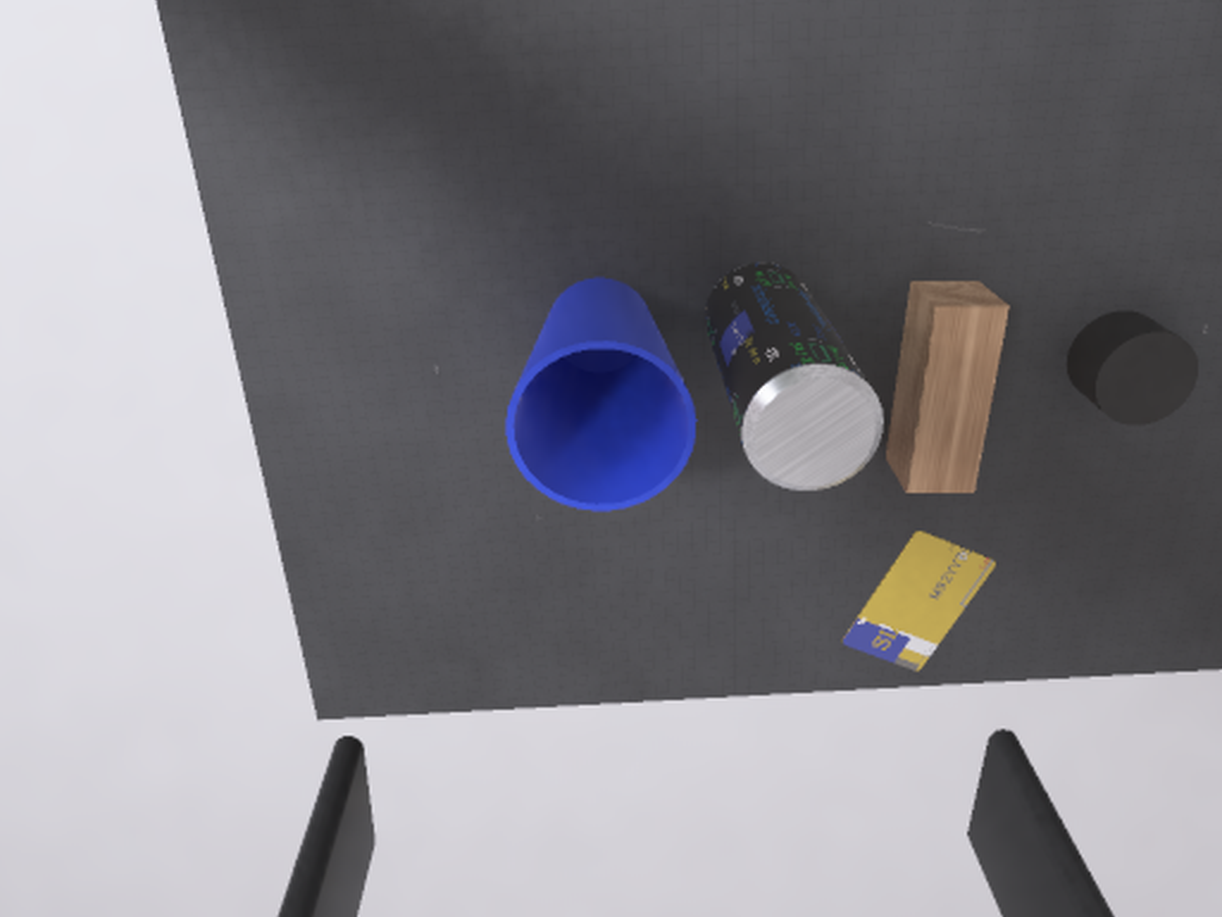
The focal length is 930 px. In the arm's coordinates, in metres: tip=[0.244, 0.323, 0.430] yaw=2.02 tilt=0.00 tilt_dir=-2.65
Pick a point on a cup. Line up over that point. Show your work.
Cup: pixel (601, 403)
Going straight down, the gripper lands at: (614, 172)
Gap right in the picture ≈ -0.006 m
Gap up in the picture ≈ -0.104 m
Picture right, in the arm's axes = (cos(yaw), sin(yaw)) = (cos(2.02), sin(2.02)) = (-0.434, 0.901)
Picture up, in the arm's axes = (-sin(yaw), cos(yaw)) = (-0.901, -0.434)
Move = gap right · picture right + gap up · picture up = -0.006 · (-0.434, 0.901) + (-0.104) · (-0.901, -0.434) = (0.096, 0.040) m
Goal = tip + move = (0.244, 0.323) + (0.096, 0.040) = (0.340, 0.363) m
Length of the move = √(0.096² + 0.040²) = 0.104 m
Lined up to begin with (within 0.02 m)? 0.104 ≥ 0.02, so no
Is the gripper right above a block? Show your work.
Block: pixel (944, 384)
Going straight down, the gripper lands at: (614, 172)
Gap right in the picture ≈ 0.158 m
Gap up in the picture ≈ -0.092 m
Picture right, in the arm's axes = (cos(yaw), sin(yaw)) = (cos(2.02), sin(2.02)) = (-0.434, 0.901)
Picture up, in the arm's axes = (-sin(yaw), cos(yaw)) = (-0.901, -0.434)
Move = gap right · picture right + gap up · picture up = 0.158 · (-0.434, 0.901) + (-0.092) · (-0.901, -0.434) = (0.014, 0.182) m
Goal = tip + move = (0.244, 0.323) + (0.014, 0.182) = (0.258, 0.505) m
Length of the move = √(0.014² + 0.182²) = 0.183 m
Lined up (within 0.02 m)? 0.183 ≥ 0.02, so no
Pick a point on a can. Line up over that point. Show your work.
Can: pixel (789, 379)
Going straight down, the gripper lands at: (614, 172)
Gap right in the picture ≈ 0.061 m
Gap up in the picture ≈ -0.047 m
Picture right, in the arm's axes = (cos(yaw), sin(yaw)) = (cos(2.02), sin(2.02)) = (-0.434, 0.901)
Picture up, in the arm's axes = (-sin(yaw), cos(yaw)) = (-0.901, -0.434)
Move = gap right · picture right + gap up · picture up = 0.061 · (-0.434, 0.901) + (-0.047) · (-0.901, -0.434) = (0.016, 0.075) m
Goal = tip + move = (0.244, 0.323) + (0.016, 0.075) = (0.260, 0.398) m
Length of the move = √(0.016² + 0.075²) = 0.077 m
Lined up to begin with (within 0.02 m)? 0.077 ≥ 0.02, so no
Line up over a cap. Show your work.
Cap: pixel (1132, 367)
Going straight down, the gripper lands at: (614, 172)
Gap right in the picture ≈ 0.252 m
Gap up in the picture ≈ -0.086 m
Picture right, in the arm's axes = (cos(yaw), sin(yaw)) = (cos(2.02), sin(2.02)) = (-0.434, 0.901)
Picture up, in the arm's axes = (-sin(yaw), cos(yaw)) = (-0.901, -0.434)
Move = gap right · picture right + gap up · picture up = 0.252 · (-0.434, 0.901) + (-0.086) · (-0.901, -0.434) = (-0.032, 0.264) m
Goal = tip + move = (0.244, 0.323) + (-0.032, 0.264) = (0.212, 0.587) m
Length of the move = √((-0.032)² + 0.264²) = 0.266 m
Lined up to begin with (within 0.02 m)? 0.266 ≥ 0.02, so no
